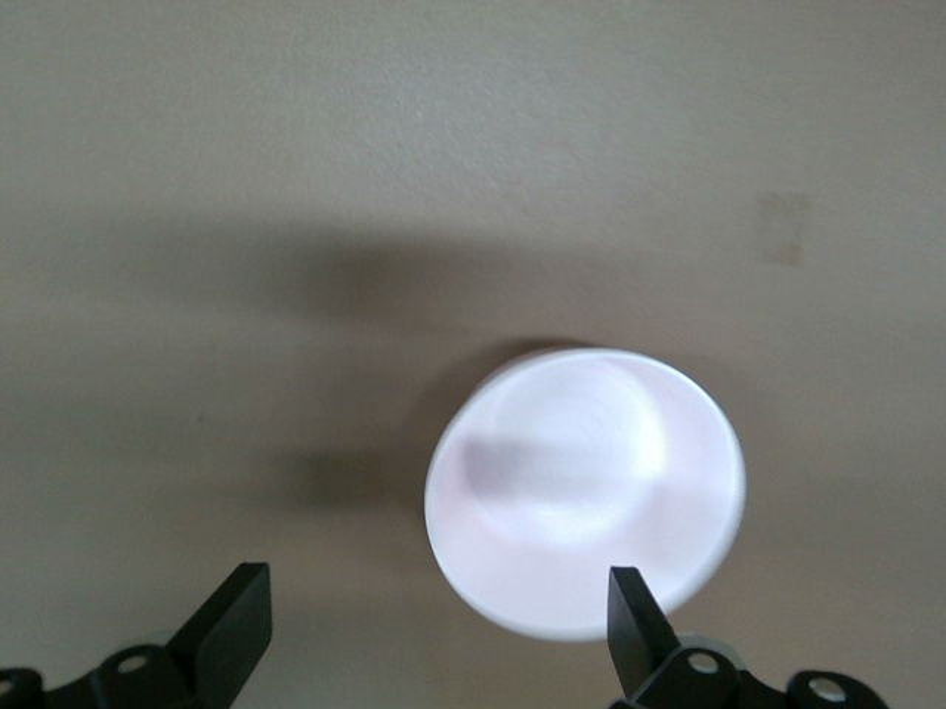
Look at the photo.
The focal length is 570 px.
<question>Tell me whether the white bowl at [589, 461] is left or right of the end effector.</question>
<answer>right</answer>
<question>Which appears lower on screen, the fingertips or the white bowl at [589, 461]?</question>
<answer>the fingertips</answer>
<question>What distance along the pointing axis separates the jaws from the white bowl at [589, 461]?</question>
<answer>0.096 meters</answer>
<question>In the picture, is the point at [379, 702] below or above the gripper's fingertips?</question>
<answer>below</answer>
